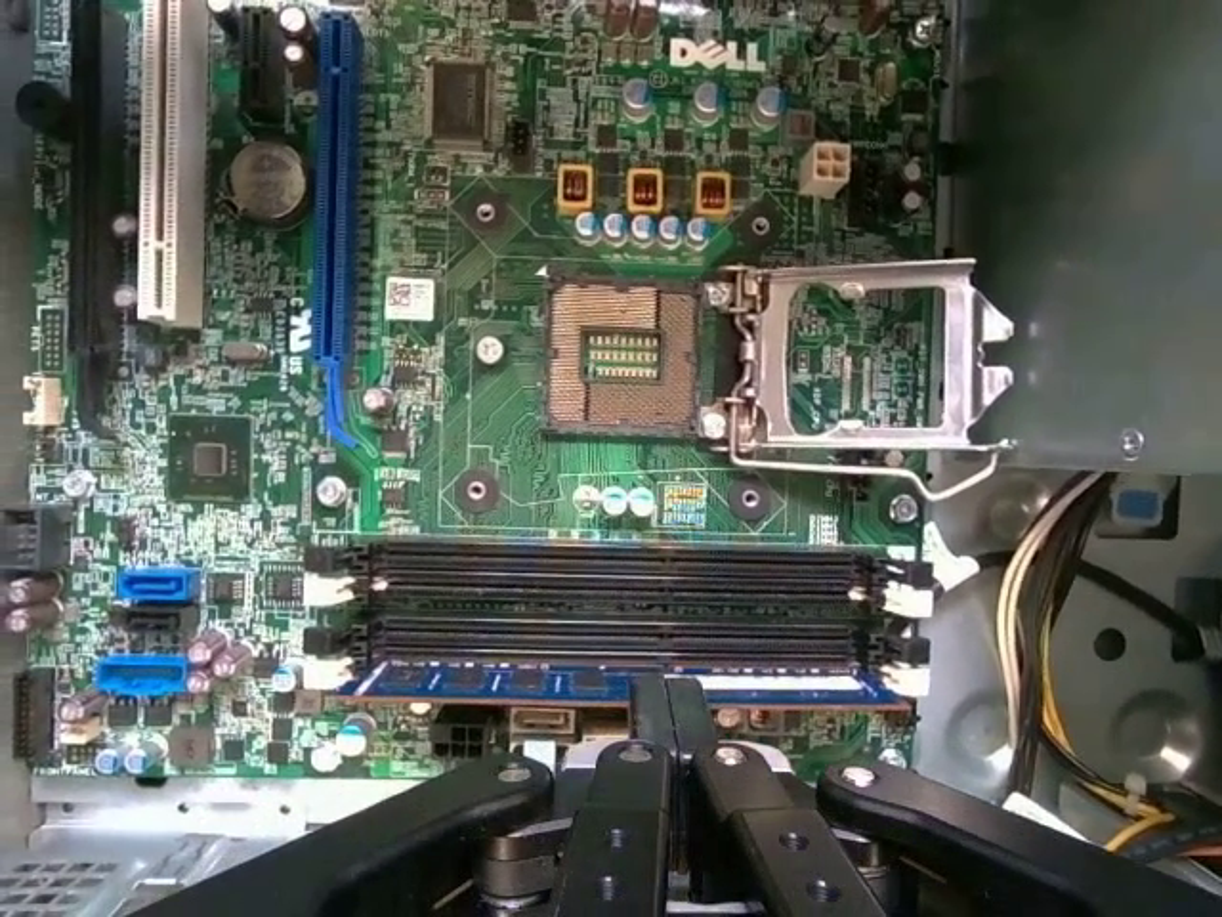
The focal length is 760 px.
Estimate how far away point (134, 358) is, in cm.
19.9
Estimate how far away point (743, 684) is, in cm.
18.8
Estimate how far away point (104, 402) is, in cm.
19.5
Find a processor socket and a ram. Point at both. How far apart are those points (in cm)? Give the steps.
Processor socket: pixel (621, 365), depth ~ 20.5 cm
Ram: pixel (480, 677), depth ~ 19.0 cm
Difference in the image plane ~ 8.8 cm
Depth difference = 20.5 - 19.0 = 1.5 cm
Total distance = sqrt(difference in the image plane**2 + depth difference**2) = sqrt(8.8**2 + 1.5**2) = 8.9 cm
